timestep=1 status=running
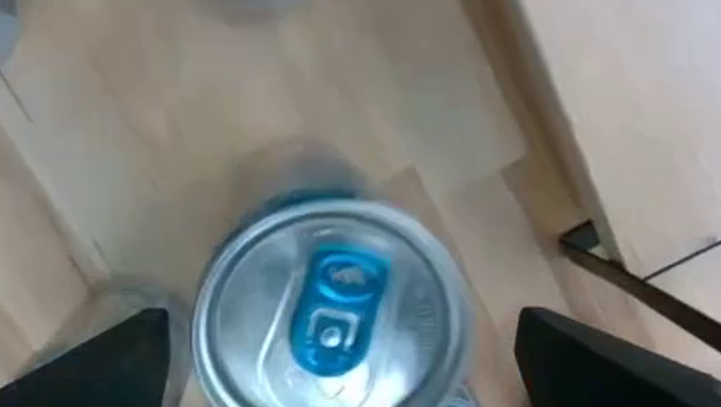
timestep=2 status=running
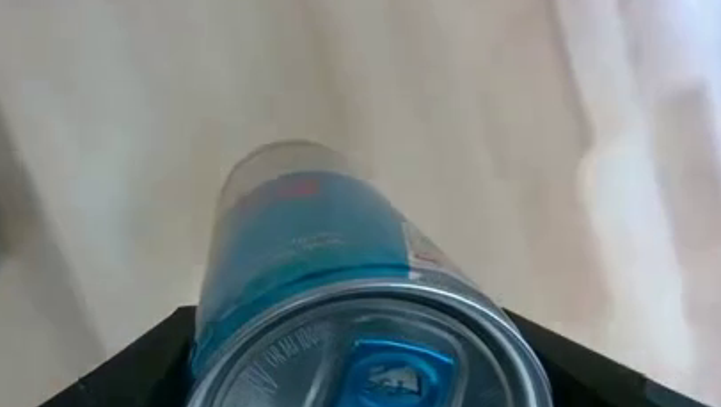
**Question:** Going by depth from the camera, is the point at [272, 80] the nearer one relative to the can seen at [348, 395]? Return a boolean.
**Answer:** false

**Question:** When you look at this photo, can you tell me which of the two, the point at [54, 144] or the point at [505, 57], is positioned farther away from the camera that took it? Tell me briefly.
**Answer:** The farther one is the point at [505, 57].

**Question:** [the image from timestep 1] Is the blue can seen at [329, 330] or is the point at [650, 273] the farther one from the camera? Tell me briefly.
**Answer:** The point at [650, 273] lies farther out.

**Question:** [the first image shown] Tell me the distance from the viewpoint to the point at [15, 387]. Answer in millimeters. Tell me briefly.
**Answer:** 66 millimeters, roughly.

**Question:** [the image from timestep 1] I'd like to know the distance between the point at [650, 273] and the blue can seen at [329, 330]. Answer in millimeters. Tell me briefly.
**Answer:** They're about 152 millimeters apart.

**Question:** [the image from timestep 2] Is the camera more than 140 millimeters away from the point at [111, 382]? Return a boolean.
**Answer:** false

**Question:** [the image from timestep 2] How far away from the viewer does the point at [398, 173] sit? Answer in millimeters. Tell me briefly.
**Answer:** 269 millimeters from the camera.

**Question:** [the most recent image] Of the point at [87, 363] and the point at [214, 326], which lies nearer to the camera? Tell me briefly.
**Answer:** The point at [214, 326] is closer.

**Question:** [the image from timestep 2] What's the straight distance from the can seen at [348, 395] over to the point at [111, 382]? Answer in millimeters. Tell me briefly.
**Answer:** I get 30 millimeters.

